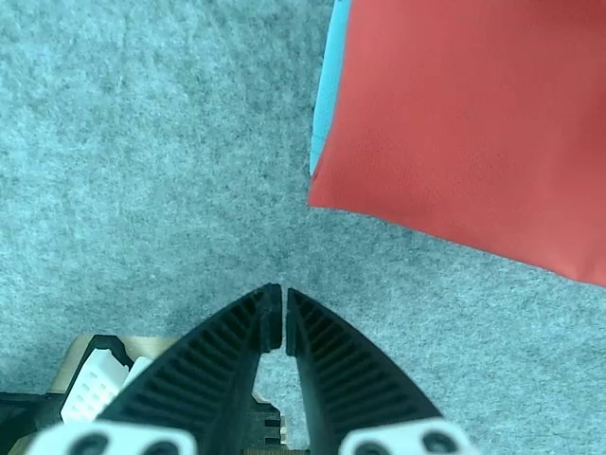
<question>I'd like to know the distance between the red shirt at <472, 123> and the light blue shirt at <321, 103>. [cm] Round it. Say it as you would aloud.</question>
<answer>Five centimetres</answer>
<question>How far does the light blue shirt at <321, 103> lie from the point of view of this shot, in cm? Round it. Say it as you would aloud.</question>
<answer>Fifteen centimetres</answer>
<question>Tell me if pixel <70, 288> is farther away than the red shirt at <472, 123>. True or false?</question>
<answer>True</answer>
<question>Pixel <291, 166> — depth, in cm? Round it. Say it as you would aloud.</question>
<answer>Twenty centimetres</answer>
